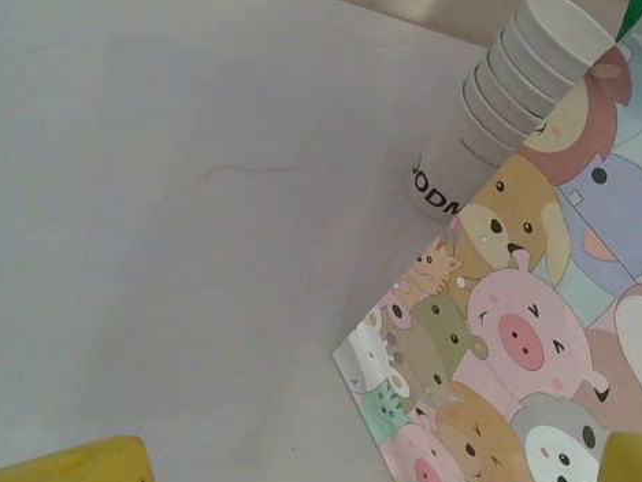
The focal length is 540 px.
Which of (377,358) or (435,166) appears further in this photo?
(435,166)

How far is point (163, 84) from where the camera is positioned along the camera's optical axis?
1.494 ft

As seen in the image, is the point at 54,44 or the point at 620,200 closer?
the point at 620,200

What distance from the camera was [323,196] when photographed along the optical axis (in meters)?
0.45

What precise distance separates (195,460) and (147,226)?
0.518 ft

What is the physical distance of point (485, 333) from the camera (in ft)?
0.80

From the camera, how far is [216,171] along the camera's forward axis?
16.72 inches

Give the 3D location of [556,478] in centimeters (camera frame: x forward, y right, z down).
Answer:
(22.6, 10.4, 10.5)

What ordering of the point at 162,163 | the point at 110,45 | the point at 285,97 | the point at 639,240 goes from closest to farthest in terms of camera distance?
the point at 639,240 → the point at 162,163 → the point at 110,45 → the point at 285,97

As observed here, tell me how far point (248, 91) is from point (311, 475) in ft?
1.08

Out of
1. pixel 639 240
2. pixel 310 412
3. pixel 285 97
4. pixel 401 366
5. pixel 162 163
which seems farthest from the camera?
pixel 285 97

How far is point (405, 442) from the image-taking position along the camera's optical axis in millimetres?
318

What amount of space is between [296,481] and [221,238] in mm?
172

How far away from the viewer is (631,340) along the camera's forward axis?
185mm

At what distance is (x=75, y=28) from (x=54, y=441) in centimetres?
32.7

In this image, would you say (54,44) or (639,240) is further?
(54,44)

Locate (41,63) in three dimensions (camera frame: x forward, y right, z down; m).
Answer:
(0.418, -0.205, -0.131)

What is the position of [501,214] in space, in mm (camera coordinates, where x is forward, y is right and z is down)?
(225, 77, -11)

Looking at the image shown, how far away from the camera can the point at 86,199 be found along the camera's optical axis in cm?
36.9

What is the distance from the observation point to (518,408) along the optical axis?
0.774 ft

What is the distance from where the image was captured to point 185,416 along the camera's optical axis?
312 millimetres

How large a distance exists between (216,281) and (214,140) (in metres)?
0.13

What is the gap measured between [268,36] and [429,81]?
193 millimetres
